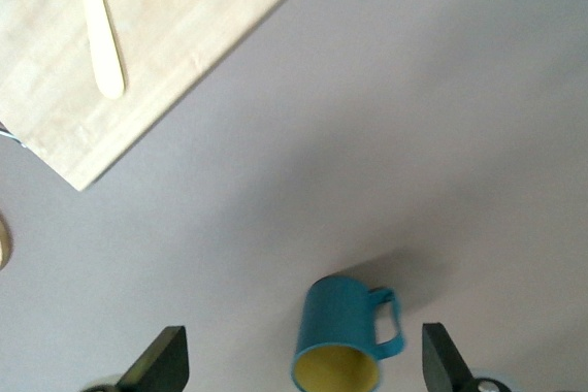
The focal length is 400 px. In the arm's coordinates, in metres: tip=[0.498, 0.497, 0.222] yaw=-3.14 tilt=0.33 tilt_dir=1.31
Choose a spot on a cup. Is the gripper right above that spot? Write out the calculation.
Cup: pixel (340, 342)
Spot straight below the gripper: (339, 143)
Offset right in the picture ≈ 0.008 m
Offset up in the picture ≈ -0.137 m
Picture right, in the arm's axes = (cos(yaw), sin(yaw)) = (cos(-3.14), sin(-3.14)) = (-1.000, -0.002)
Picture up, in the arm's axes = (-sin(yaw), cos(yaw)) = (0.002, -1.000)
Move = offset right × picture right + offset up × picture up = 0.008 × (-1.000, -0.002) + (-0.137) × (0.002, -1.000) = (-0.008, 0.137) m
Target = tip + move = (0.498, 0.497) + (-0.008, 0.137) = (0.490, 0.634) m
Length of the move = √((-0.008)² + 0.137²) = 0.137 m
Lined up (within 0.02 m)? 0.137 ≥ 0.02, so no
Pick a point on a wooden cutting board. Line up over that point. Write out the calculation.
Wooden cutting board: pixel (155, 37)
Spot straight below the gripper: (339, 143)
Offset right in the picture ≈ -0.150 m
Offset up in the picture ≈ 0.096 m
Picture right, in the arm's axes = (cos(yaw), sin(yaw)) = (cos(-3.14), sin(-3.14)) = (-1.000, -0.002)
Picture up, in the arm's axes = (-sin(yaw), cos(yaw)) = (0.002, -1.000)
Move = offset right × picture right + offset up × picture up = -0.150 × (-1.000, -0.002) + 0.096 × (0.002, -1.000) = (0.150, -0.096) m
Target = tip + move = (0.498, 0.497) + (0.150, -0.096) = (0.648, 0.401) m
Length of the move = √(0.150² + (-0.096)²) = 0.178 m
Lined up before moving (within 0.02 m)? 0.178 ≥ 0.02, so no
